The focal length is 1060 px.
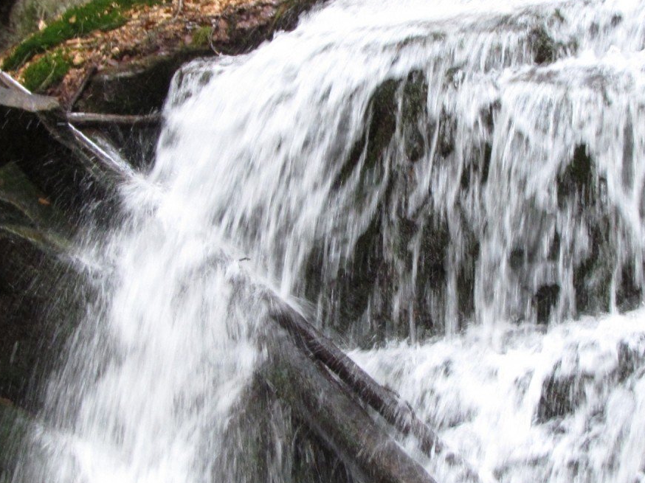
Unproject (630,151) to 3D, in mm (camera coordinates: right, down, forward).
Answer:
(1976, -579, 6650)

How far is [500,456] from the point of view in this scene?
5787 millimetres

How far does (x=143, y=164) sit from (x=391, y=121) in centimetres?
248

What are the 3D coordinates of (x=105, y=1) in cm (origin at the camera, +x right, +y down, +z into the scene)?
(-216, -241, 1098)

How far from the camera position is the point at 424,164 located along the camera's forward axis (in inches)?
290

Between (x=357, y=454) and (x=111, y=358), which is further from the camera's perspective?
(x=111, y=358)

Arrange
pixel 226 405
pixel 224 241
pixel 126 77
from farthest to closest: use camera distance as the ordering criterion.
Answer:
pixel 126 77 > pixel 224 241 > pixel 226 405

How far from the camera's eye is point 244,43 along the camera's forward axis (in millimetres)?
10187

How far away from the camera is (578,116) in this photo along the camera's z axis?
692 centimetres

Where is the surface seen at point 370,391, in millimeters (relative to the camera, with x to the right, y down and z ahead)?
(278, 862, 6073)

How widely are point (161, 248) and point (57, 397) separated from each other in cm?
128

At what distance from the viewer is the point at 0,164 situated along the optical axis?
798cm

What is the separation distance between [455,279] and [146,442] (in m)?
2.26

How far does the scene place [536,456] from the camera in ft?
18.6

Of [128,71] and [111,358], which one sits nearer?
[111,358]

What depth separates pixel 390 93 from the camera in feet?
25.2

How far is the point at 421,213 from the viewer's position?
24.0ft

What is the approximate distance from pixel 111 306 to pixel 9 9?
16.6ft

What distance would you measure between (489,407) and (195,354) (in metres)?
2.02

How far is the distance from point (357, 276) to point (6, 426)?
2.47 metres

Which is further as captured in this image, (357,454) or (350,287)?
(350,287)

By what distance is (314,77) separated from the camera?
8369 millimetres

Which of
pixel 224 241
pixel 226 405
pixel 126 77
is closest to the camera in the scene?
pixel 226 405
